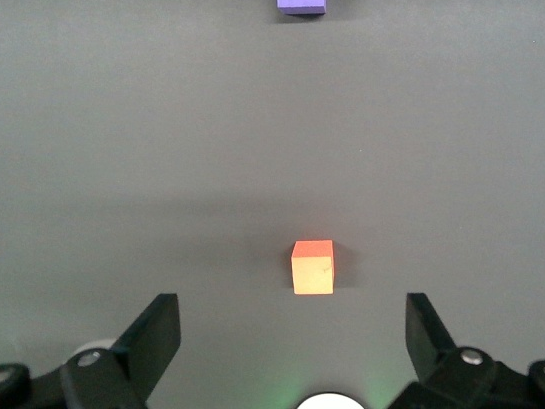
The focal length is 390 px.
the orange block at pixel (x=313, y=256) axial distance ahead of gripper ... 41.4 cm
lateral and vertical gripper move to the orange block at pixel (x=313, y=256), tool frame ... 1.9 cm to the right, then 12.0 cm down
